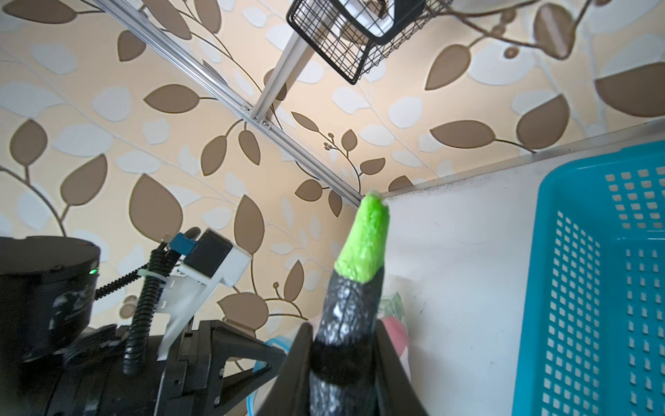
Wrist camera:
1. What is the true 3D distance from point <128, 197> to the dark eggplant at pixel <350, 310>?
Close to 65.3 cm.
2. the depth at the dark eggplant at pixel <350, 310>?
About 6.8 cm from the camera.
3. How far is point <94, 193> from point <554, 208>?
The distance is about 78.5 cm.
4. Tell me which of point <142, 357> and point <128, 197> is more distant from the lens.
Point <128, 197>, by depth.
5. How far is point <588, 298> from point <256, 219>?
65.4 cm or so.
